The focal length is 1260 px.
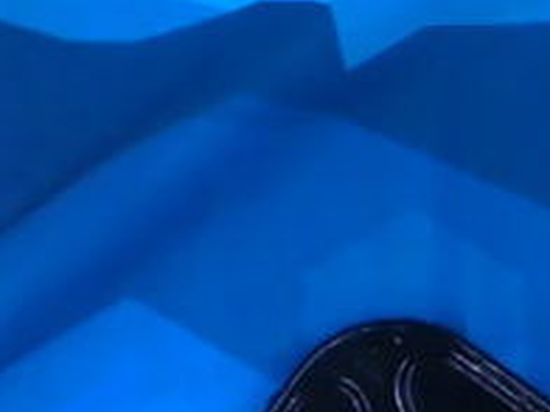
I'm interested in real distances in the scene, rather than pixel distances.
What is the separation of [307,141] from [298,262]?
0.138ft

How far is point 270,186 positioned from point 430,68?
6.9cm

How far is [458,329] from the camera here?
1.438ft

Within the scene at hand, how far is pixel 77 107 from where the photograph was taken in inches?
18.16

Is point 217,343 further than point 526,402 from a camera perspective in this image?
Yes

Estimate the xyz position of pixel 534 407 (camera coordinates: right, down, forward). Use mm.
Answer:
(87, 69, 421)

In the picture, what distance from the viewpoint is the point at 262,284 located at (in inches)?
17.69

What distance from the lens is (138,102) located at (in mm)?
458

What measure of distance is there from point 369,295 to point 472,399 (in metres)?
0.05

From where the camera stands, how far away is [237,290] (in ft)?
1.48

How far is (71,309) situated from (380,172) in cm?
11.7

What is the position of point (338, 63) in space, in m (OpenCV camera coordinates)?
(0.022, -0.050, 0.445)

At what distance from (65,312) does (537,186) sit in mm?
169

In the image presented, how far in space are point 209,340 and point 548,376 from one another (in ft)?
0.39

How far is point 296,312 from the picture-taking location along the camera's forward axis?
448 mm

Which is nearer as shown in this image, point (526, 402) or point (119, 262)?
point (526, 402)

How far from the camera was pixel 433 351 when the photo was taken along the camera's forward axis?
0.43 metres

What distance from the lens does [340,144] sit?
44.5 centimetres

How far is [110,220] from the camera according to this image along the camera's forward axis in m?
0.46

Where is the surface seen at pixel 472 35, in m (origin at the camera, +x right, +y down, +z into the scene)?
(0.068, -0.060, 0.438)
